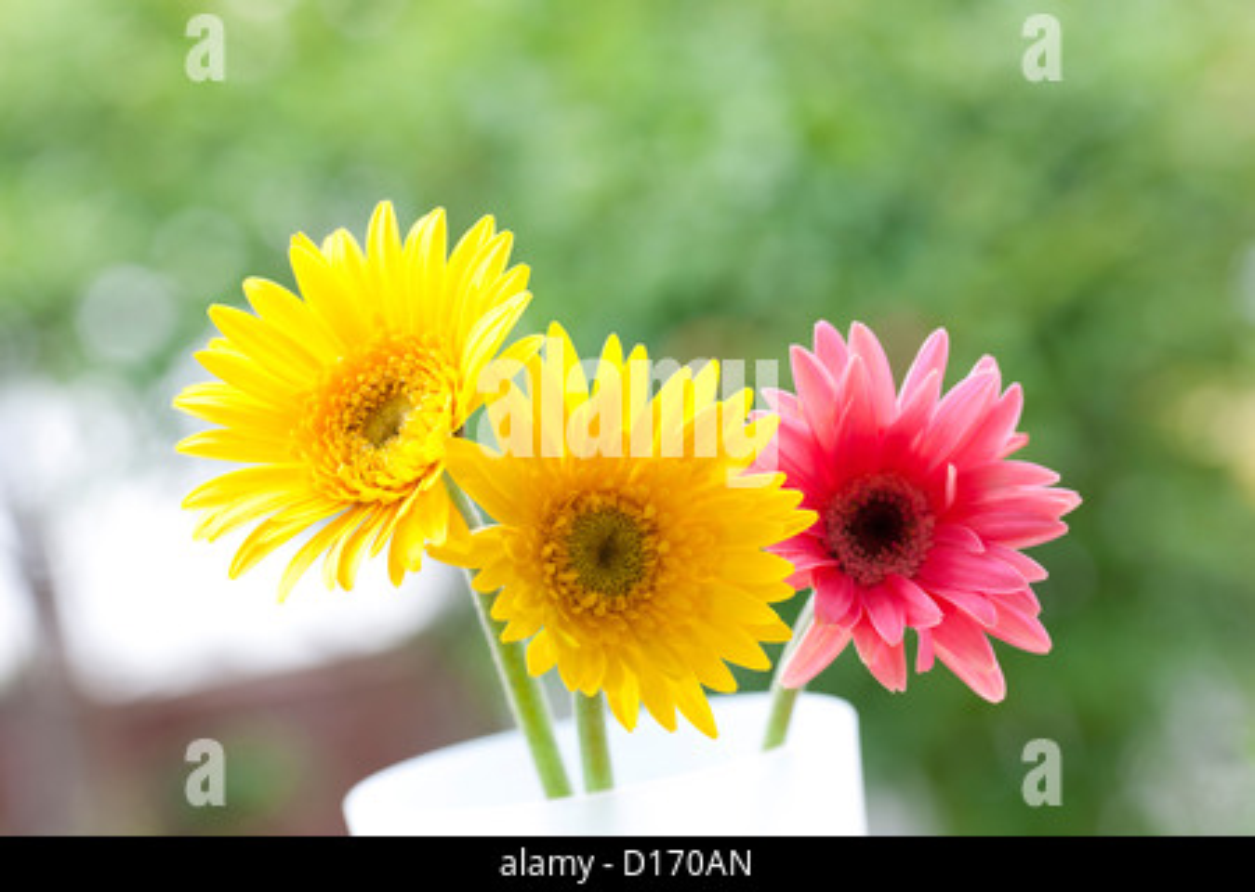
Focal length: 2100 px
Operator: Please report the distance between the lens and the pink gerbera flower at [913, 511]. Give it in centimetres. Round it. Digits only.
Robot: 51
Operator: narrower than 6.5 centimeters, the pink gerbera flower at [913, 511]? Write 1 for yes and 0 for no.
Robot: 0
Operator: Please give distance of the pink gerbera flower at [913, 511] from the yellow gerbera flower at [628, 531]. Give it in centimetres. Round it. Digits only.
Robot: 7
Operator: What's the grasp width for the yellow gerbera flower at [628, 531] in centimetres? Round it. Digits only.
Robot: 10
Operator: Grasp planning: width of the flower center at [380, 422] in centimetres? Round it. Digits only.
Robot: 4
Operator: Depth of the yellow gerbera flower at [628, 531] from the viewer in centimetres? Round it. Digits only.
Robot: 49
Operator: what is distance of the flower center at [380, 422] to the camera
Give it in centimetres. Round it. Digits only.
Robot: 51
